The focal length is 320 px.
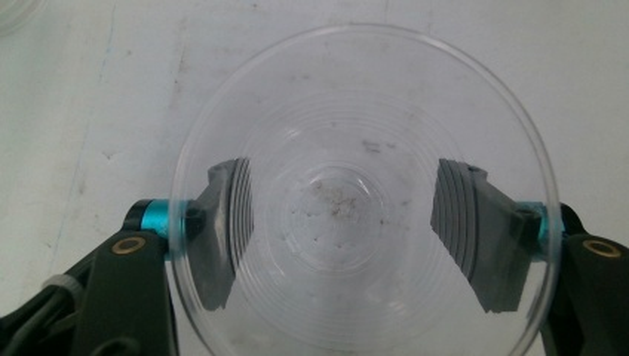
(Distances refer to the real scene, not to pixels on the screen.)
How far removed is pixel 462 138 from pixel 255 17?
118mm

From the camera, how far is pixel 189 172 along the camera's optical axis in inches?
5.66

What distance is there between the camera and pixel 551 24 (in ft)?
0.538

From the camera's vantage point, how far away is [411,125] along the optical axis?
0.494 feet

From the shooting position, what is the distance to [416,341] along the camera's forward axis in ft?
0.462

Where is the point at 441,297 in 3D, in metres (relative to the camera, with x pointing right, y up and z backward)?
(0.057, -0.053, -0.143)

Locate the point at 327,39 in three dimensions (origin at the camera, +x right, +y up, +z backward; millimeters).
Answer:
(6, 70, -161)

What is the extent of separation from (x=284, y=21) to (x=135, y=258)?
14.0cm

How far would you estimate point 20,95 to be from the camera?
0.157m

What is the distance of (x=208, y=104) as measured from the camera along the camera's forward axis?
154mm

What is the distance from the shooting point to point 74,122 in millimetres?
155

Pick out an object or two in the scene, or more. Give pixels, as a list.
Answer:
- clear plastic cup (349,89)

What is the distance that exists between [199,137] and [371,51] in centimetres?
9.3

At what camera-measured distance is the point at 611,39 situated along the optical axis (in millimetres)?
163

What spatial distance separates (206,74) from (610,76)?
20.1 cm
